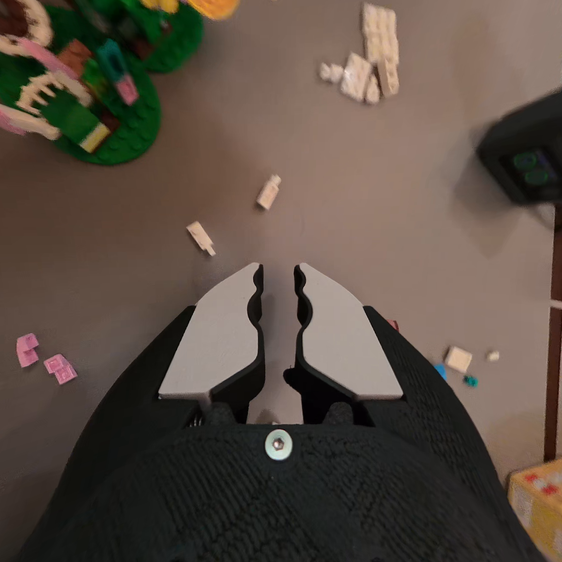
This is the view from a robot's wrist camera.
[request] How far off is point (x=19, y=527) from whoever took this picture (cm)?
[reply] 14.3
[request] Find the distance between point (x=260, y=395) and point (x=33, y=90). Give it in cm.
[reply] 21.1
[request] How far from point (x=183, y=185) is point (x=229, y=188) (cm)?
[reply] 2.8
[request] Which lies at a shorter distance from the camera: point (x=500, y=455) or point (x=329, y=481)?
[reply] point (x=329, y=481)
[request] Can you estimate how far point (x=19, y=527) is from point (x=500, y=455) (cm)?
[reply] 40.8
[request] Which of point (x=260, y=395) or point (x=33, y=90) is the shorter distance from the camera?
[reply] point (x=33, y=90)
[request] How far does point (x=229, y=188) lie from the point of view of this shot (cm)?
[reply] 15.4
